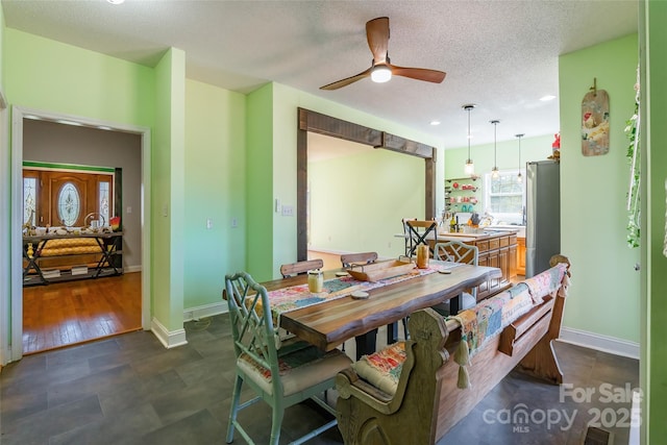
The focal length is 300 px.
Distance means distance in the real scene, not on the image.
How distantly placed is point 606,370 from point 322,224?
22.9 feet

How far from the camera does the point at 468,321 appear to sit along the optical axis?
3.28ft

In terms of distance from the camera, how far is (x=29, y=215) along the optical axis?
5695 millimetres

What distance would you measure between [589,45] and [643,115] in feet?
8.92

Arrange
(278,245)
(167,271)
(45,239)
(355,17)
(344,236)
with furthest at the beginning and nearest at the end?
(344,236)
(45,239)
(278,245)
(167,271)
(355,17)

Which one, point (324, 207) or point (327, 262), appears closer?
point (327, 262)

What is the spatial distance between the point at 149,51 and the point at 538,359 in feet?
13.7

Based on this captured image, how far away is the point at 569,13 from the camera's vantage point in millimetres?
2264

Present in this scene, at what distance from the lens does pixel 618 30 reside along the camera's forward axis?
8.21 feet

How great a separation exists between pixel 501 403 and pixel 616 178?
215cm

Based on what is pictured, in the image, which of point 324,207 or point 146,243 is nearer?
point 146,243

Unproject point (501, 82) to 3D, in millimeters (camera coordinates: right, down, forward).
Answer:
(1937, -1607, 3500)

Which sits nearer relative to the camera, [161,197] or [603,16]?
[603,16]

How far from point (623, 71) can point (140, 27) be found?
406 cm

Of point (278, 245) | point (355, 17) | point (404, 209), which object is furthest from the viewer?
point (404, 209)

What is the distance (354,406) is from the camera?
1.18m

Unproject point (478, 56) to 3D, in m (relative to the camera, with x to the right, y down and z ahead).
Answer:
(1.39, -1.59, 2.92)

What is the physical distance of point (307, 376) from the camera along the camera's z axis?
144cm

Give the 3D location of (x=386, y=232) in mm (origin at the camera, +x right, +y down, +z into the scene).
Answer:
(1249, 247, 7215)

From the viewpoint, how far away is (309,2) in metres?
2.15

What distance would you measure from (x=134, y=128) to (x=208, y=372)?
246 cm

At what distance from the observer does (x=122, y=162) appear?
240 inches

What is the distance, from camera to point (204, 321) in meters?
3.41
